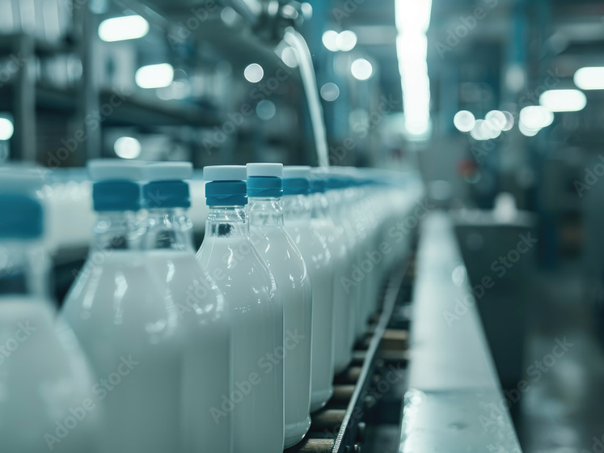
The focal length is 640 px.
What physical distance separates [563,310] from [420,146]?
6.25 meters

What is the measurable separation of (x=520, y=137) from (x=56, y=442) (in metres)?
8.30

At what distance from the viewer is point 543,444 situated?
311 centimetres

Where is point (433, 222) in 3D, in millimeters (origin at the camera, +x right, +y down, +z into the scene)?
(1089, -37, 5265)

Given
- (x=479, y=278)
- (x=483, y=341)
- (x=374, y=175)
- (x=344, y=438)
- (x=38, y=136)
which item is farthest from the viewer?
(x=38, y=136)

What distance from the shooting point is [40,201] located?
38cm

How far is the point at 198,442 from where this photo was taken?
0.53 metres

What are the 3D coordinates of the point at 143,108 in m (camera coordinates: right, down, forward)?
(-1.14, -0.84, 4.54)

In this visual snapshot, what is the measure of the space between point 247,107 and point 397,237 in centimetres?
478

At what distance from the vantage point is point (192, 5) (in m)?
1.36

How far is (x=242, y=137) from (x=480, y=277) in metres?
3.41

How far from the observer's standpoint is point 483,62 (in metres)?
12.3

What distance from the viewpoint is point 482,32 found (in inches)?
406

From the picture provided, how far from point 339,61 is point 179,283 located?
4.02 m

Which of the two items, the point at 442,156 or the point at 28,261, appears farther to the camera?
the point at 442,156

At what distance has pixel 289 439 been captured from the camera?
753 millimetres

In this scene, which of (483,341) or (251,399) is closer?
(251,399)

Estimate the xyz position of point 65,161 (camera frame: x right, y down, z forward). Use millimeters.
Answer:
(-1639, -452, 4395)

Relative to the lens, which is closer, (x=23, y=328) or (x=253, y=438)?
(x=23, y=328)

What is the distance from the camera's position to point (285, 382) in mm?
747

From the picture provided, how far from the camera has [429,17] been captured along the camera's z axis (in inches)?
153

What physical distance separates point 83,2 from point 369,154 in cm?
228

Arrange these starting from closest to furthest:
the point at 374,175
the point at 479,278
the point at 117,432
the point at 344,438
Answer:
the point at 117,432, the point at 344,438, the point at 374,175, the point at 479,278
